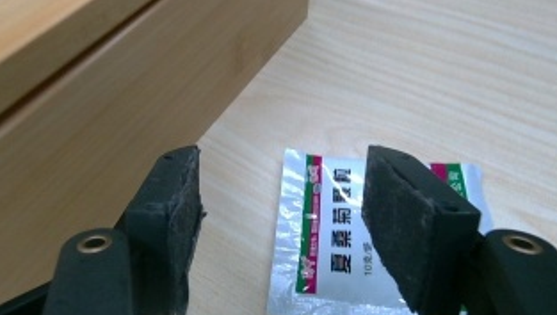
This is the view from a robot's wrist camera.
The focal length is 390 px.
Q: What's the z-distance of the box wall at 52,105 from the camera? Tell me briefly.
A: Approximately 4.0 inches.
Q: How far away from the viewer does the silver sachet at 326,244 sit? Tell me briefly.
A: About 5.8 inches from the camera.
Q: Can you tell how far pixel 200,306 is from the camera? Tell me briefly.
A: Estimated at 5.5 inches.
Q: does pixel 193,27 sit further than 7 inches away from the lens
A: no
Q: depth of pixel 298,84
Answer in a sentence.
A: I'd say 8.0 inches.
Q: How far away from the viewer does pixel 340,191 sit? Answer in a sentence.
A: I'd estimate 6.2 inches.
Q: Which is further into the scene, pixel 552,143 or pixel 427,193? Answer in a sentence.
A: Pixel 552,143 is further away.
